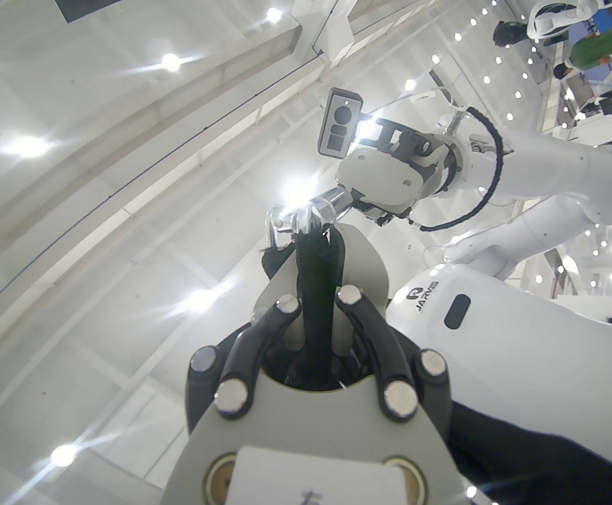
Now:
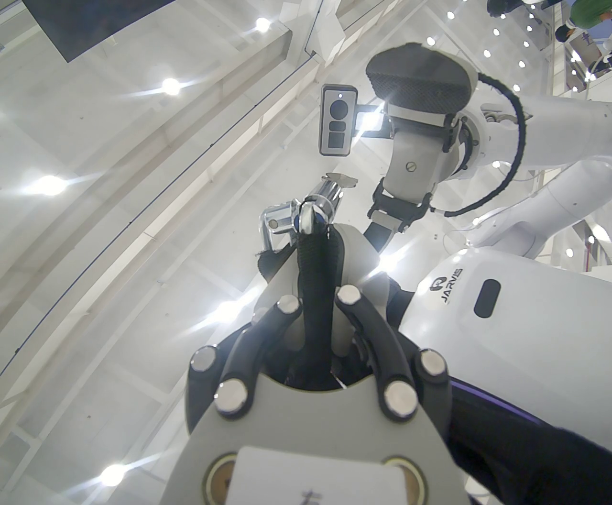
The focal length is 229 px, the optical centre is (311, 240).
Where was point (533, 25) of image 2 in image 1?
[534, 58]
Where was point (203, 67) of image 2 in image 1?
[207, 47]
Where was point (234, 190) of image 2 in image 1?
[224, 178]
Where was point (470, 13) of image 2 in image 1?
[476, 37]
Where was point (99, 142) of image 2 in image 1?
[87, 108]
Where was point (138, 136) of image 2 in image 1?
[129, 108]
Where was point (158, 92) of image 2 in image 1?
[157, 67]
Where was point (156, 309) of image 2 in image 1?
[126, 290]
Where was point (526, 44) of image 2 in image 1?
[524, 75]
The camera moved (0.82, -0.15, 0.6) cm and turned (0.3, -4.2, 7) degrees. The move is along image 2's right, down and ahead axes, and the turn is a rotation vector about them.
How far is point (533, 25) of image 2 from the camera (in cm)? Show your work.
In image 1: (534, 58)
Lens distortion: too large to triangulate
Depth by eye ≈ 508.4 cm
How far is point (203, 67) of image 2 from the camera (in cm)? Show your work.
In image 1: (207, 47)
Lens distortion: too large to triangulate
Depth by eye ≈ 324.0 cm
